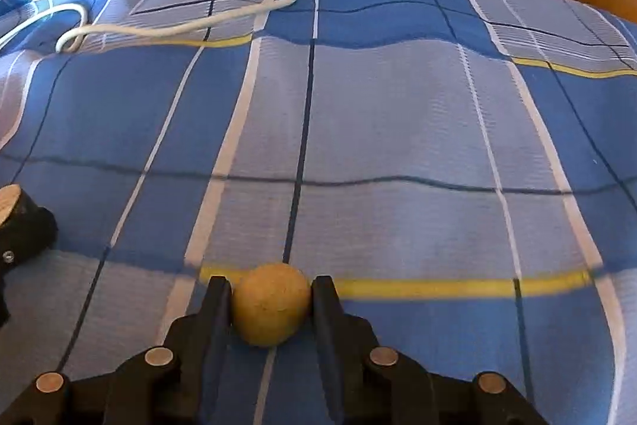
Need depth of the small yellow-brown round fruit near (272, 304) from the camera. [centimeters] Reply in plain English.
From the lens, the small yellow-brown round fruit near (272, 304) is about 10.2 cm away.

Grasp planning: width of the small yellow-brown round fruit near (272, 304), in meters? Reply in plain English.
The real width of the small yellow-brown round fruit near (272, 304) is roughly 0.024 m.

